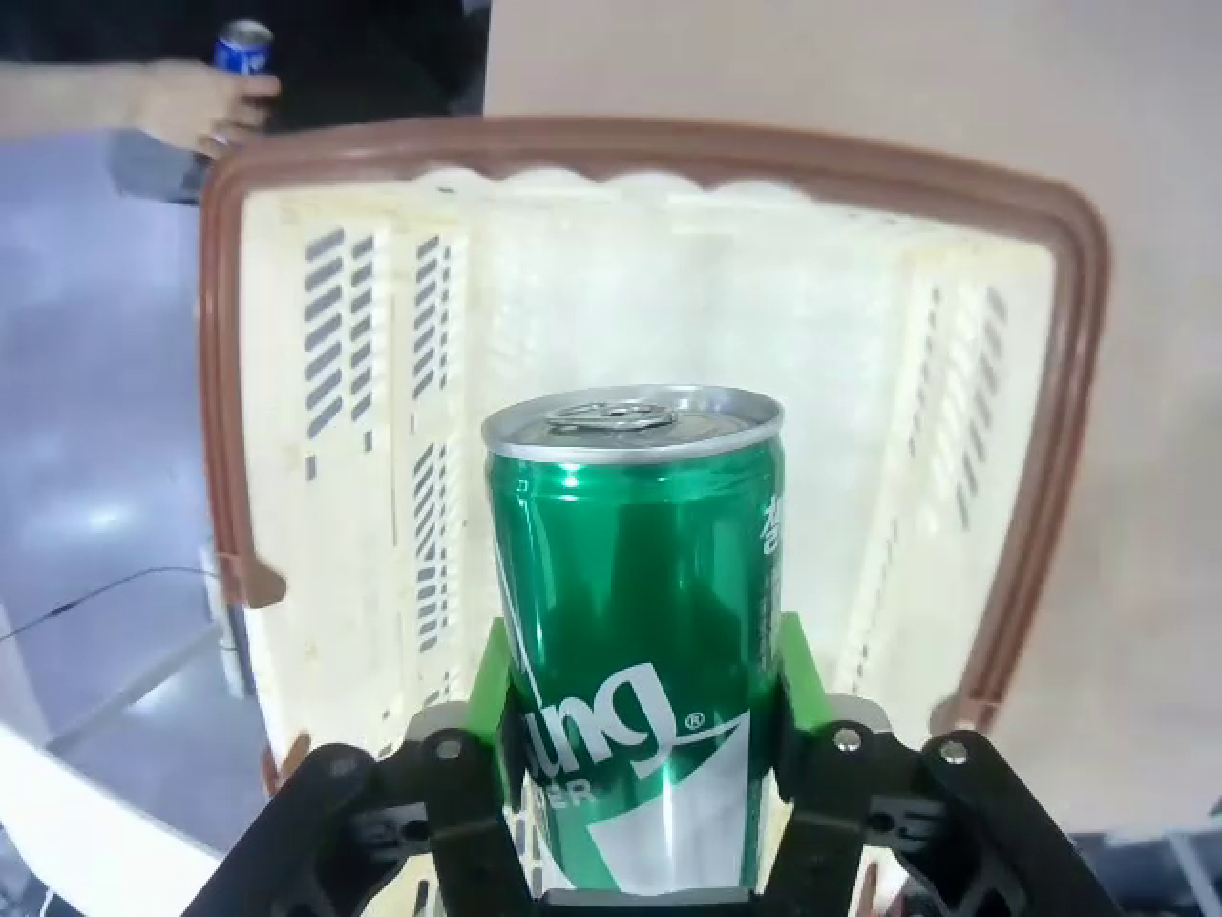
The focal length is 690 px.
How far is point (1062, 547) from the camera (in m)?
0.34
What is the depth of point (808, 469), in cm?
35.8
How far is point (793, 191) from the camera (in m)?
0.14
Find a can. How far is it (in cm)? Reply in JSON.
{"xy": [634, 495], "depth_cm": 10.0}
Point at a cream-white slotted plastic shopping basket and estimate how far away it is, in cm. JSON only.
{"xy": [409, 277], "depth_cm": 30.2}
